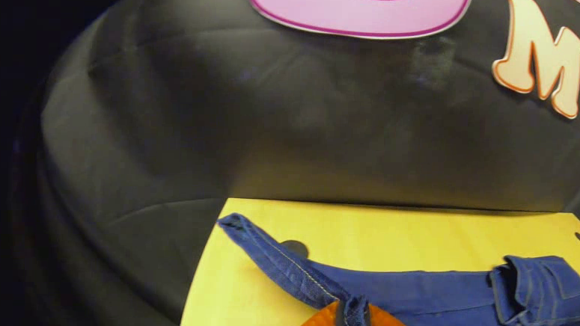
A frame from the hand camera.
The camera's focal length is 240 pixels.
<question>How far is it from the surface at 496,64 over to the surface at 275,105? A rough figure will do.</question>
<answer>About 34 centimetres.</answer>
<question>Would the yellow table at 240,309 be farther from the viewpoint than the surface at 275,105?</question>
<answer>no</answer>
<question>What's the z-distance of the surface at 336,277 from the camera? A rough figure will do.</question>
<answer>About 29 centimetres.</answer>
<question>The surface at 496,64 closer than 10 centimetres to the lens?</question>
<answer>no</answer>
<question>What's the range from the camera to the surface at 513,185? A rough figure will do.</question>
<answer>Looks like 36 centimetres.</answer>
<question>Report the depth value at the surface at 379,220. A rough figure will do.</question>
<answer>Depth: 42 centimetres.</answer>
